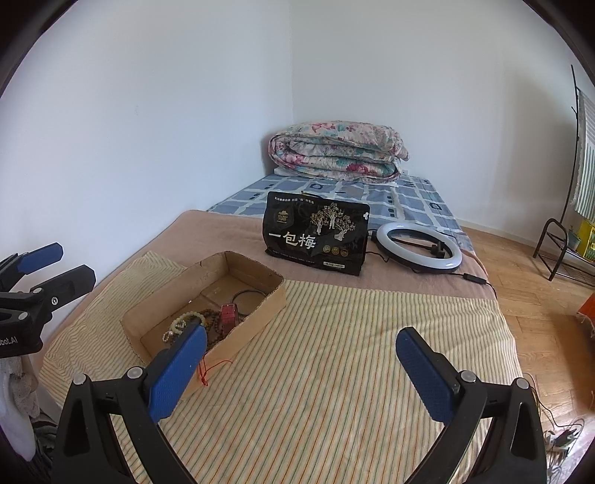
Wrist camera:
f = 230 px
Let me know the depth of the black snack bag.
50.0 cm.
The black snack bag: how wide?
14.9 cm.
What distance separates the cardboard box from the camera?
44.4 cm.
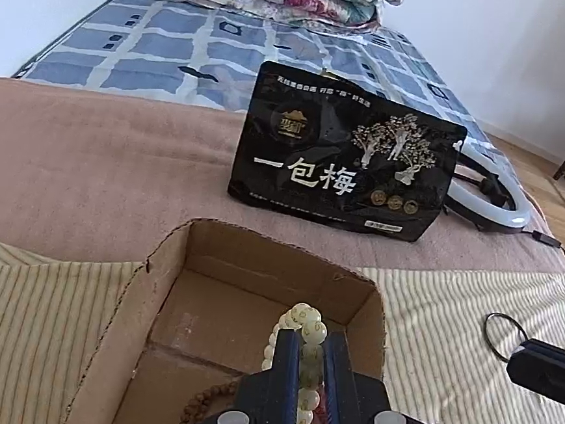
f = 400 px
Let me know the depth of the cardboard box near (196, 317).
30.5 cm.
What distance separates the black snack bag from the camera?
40.8 cm.
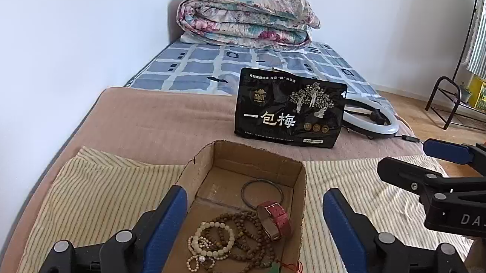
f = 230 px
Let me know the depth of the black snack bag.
49.4 cm.
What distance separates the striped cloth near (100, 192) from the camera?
32.0 cm.
